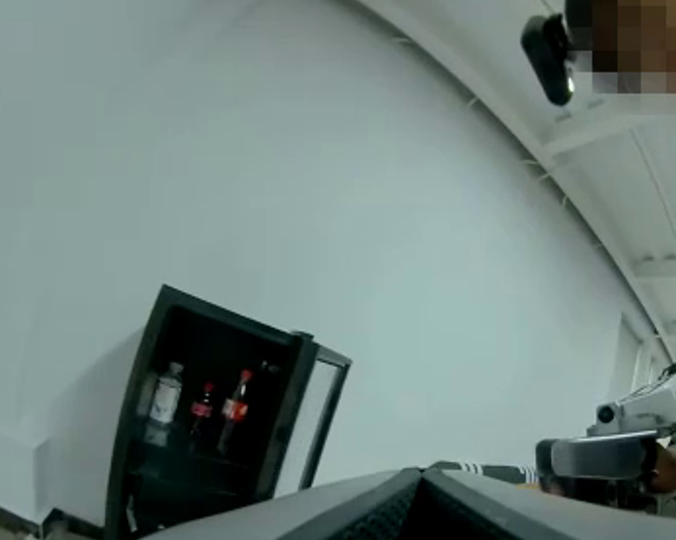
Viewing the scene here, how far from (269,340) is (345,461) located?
0.720 meters

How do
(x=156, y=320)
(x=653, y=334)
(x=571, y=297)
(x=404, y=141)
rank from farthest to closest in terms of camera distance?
1. (x=653, y=334)
2. (x=571, y=297)
3. (x=404, y=141)
4. (x=156, y=320)

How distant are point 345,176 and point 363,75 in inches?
23.34

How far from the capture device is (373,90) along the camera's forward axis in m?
1.406

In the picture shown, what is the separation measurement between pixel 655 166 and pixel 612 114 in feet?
1.961

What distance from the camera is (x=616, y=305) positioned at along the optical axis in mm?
2052

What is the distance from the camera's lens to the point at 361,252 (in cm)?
125.1

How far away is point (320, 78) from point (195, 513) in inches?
70.10

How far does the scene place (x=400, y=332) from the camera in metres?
1.250

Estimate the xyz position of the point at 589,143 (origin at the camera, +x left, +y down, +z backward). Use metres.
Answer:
(-1.571, -0.938, -1.481)

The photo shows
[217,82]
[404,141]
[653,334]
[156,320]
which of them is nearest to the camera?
[156,320]

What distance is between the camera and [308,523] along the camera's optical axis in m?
0.060

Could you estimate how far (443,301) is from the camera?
4.425ft

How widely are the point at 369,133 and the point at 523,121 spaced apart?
101.6cm

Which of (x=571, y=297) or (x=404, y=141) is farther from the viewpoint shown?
(x=571, y=297)

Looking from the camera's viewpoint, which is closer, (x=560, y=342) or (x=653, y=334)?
(x=560, y=342)

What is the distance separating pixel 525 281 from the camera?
1.580 meters

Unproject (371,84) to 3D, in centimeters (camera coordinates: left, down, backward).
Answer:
(-12.7, -93.1, -140.9)

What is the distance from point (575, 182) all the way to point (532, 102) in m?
0.660

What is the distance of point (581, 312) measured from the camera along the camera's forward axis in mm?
1790

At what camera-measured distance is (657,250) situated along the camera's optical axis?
5.698 feet

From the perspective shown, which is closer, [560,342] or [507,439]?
[507,439]

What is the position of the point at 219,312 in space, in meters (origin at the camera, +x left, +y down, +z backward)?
(0.282, 0.093, -0.694)
